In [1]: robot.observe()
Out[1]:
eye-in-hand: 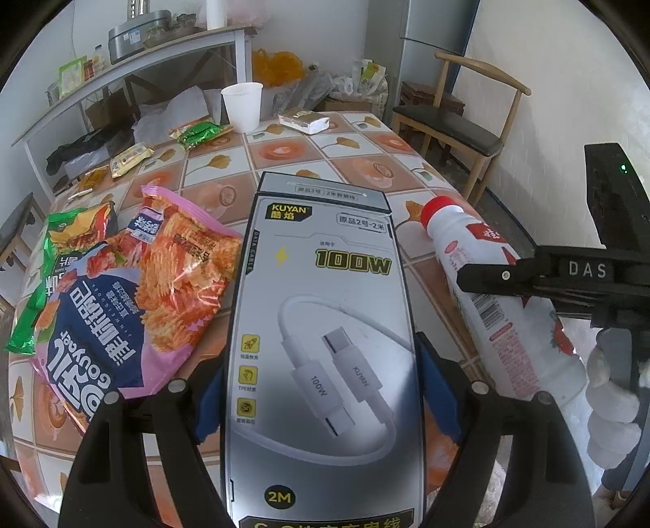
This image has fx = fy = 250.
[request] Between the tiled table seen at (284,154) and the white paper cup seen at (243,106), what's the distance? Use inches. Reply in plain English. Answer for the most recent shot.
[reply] Best guess: 6 inches.
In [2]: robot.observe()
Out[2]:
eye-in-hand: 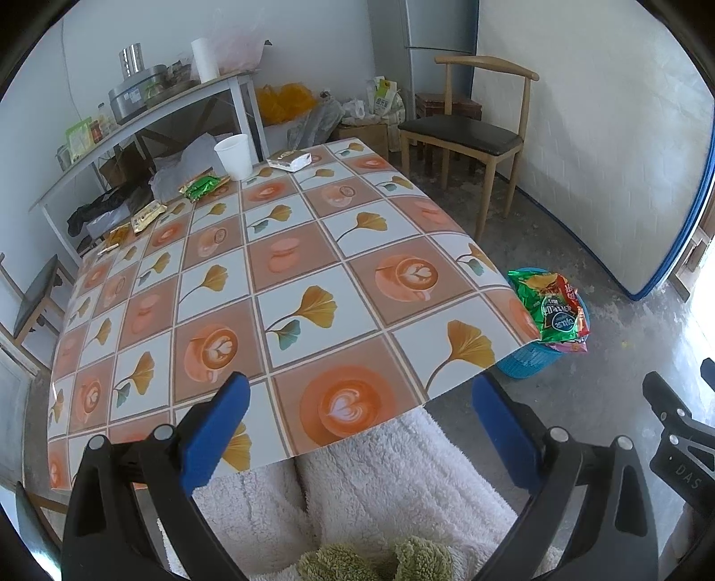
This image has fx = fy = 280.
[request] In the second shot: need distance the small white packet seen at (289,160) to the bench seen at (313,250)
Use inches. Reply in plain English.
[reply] Best guess: 11 inches.
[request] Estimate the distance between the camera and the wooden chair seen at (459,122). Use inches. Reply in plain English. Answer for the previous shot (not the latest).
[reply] About 31 inches.
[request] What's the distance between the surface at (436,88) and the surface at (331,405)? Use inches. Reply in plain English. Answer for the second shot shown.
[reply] I'd say 76 inches.
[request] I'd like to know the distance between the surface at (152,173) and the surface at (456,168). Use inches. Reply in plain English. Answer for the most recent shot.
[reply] About 72 inches.
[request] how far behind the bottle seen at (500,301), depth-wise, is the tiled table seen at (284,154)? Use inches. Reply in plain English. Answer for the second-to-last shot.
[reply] About 8 inches further away.
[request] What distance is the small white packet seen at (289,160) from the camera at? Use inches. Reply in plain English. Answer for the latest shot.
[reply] Looks like 19 inches.
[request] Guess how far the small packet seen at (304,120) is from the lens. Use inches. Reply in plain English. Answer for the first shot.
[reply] Close to 14 inches.
